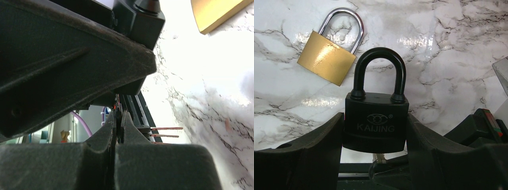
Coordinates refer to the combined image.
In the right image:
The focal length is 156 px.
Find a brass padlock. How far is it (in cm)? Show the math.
Pixel: (327, 57)
Edge pixels: (317, 75), (352, 10)
Size in pixels = √((352 − 317)² + (75 − 10)²) = 74 px
Actual size ≈ 10.0 cm
Distance = focal length × actual size ÷ size in pixels = 156 × 10.0 ÷ 74 = 21.1 cm
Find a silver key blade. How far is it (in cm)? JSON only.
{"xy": [380, 158], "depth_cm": 17.1}
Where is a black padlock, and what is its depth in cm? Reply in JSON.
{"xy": [375, 118], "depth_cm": 12.5}
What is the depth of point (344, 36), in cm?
22.3
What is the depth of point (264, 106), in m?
0.236
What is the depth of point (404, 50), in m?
0.236
